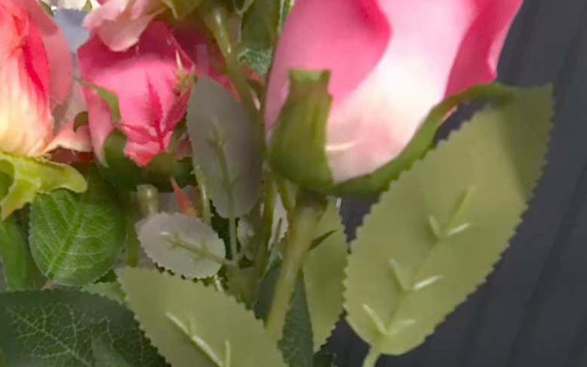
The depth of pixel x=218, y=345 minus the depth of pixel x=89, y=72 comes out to -3.9 cm.
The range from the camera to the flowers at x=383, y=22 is 11.5 cm.
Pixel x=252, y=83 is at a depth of 16.2 cm.
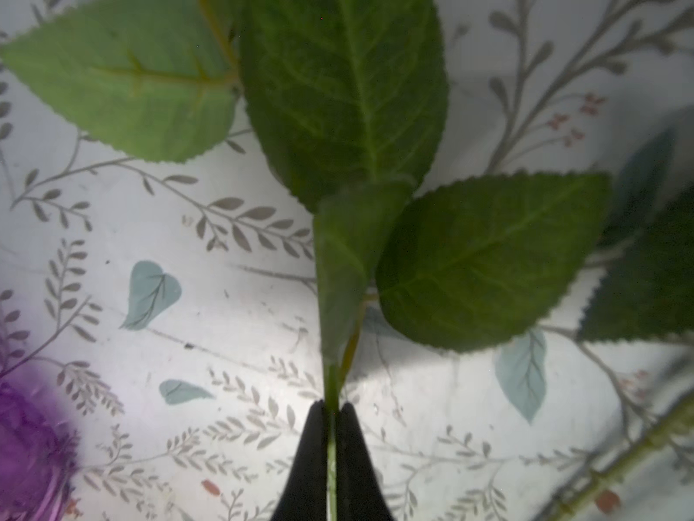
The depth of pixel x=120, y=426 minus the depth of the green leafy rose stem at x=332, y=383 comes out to 3.5 cm.
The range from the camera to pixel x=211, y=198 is 8.9 cm.
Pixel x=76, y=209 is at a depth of 9.4 cm.
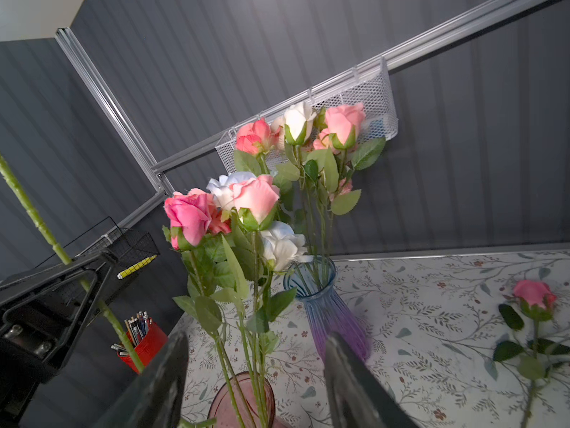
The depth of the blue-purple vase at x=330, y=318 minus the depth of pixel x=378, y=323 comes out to -11.6 cm.
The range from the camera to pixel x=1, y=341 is 13.1 cm.
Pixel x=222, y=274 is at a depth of 28.4 cm.
